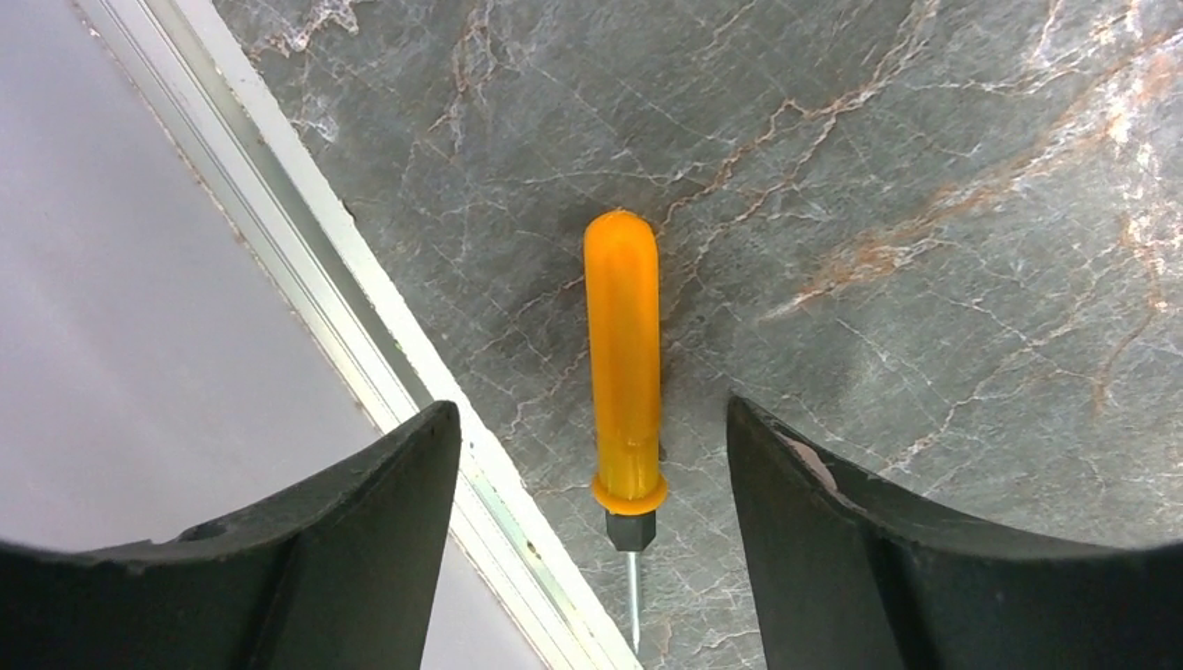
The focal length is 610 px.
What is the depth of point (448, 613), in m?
0.21
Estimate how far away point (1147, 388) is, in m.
0.13
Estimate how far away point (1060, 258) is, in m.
0.12
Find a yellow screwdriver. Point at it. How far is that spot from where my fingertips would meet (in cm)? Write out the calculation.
Where the fingertips would meet: pixel (593, 412), depth ≈ 14.9 cm
Yellow screwdriver: pixel (618, 237), depth ≈ 12.7 cm
Ahead = object depth - fingertip depth = 12.7 - 14.9 = -2.2 cm
Right of the fingertips ≈ 0.6 cm
Down from the fingertips ≈ -3.9 cm
Straight-line distance = sqrt(ahead^2 + right^2 + down^2) = sqrt((-2.2)^2 + 0.6^2 + (-3.9)^2) = 4.5 cm
